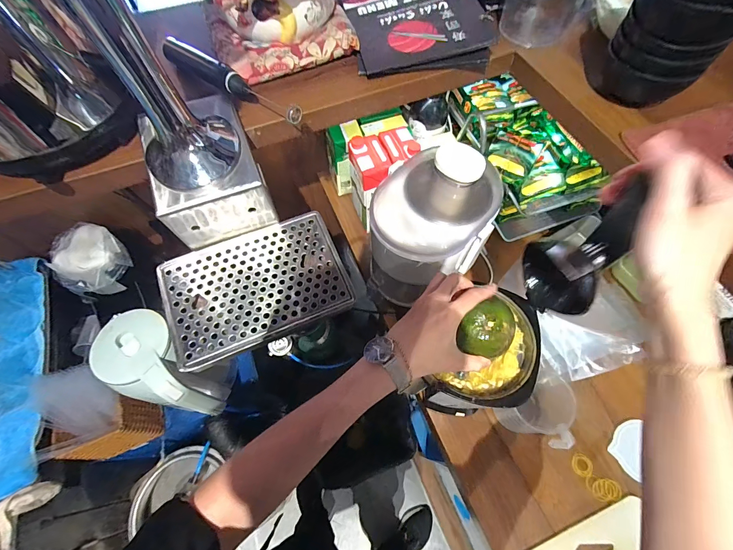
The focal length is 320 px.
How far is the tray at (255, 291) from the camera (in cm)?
44.0
